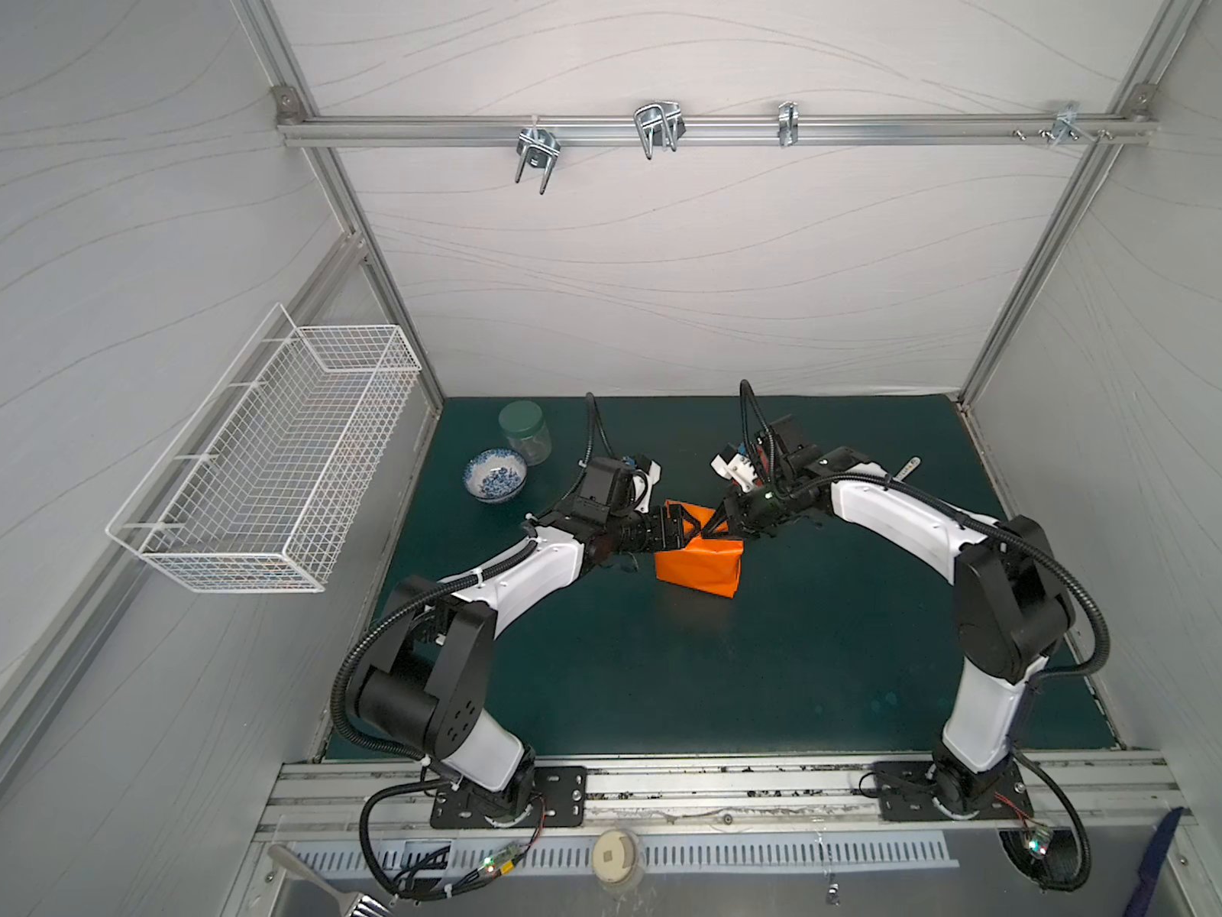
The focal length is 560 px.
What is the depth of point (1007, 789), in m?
0.75
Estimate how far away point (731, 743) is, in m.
0.79
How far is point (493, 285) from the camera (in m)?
1.05
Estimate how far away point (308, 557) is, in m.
0.58
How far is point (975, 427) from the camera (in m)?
1.26
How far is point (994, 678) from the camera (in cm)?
52.2
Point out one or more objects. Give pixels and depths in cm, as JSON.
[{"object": "blue white ceramic bowl", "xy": [495, 475], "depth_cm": 109.4}, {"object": "aluminium base rail", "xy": [300, 795], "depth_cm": 76.4}, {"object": "green lidded glass jar", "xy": [523, 423], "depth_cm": 105.6}, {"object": "blue handled tool", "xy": [1148, 871], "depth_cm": 70.3}, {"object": "round white puck", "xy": [614, 850], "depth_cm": 62.0}, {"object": "white wire basket", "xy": [247, 493], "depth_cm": 68.2}]
